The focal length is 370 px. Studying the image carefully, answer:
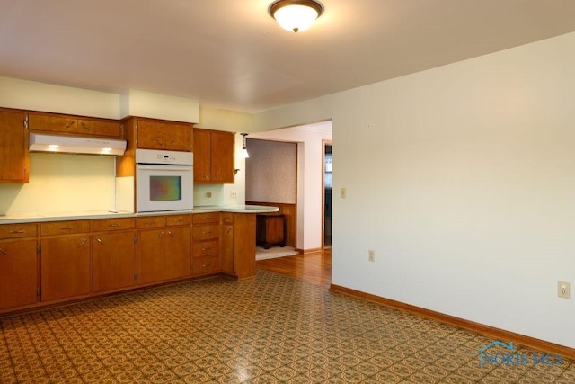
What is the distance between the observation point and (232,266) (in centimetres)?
501

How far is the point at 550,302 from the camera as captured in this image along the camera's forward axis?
2865 mm

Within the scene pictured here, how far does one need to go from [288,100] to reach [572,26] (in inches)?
119

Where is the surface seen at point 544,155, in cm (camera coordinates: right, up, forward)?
(200, 29, 289)

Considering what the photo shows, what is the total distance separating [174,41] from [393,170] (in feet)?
7.99

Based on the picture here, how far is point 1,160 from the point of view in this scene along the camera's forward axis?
12.3 feet

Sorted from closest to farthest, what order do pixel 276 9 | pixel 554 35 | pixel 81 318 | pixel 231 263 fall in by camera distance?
pixel 276 9 < pixel 554 35 < pixel 81 318 < pixel 231 263

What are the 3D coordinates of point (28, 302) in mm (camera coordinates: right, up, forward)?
(-2542, -1084, 3654)

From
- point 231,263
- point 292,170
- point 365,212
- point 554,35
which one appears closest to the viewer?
point 554,35

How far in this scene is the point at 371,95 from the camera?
413cm

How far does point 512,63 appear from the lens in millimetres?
3053

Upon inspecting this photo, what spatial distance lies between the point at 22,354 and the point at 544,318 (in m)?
3.97

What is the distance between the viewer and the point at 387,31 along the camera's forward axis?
2701mm

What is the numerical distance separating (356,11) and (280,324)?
261cm

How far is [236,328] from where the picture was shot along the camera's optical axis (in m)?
3.28

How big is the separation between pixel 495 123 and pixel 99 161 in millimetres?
4383

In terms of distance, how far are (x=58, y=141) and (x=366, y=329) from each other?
3.65m

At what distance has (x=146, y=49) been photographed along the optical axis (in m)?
3.07

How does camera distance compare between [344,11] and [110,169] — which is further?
[110,169]

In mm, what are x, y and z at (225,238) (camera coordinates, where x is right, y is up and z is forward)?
(-843, -640, 5102)

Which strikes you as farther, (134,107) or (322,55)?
(134,107)

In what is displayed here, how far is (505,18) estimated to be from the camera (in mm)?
2496

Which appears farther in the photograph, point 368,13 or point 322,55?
point 322,55
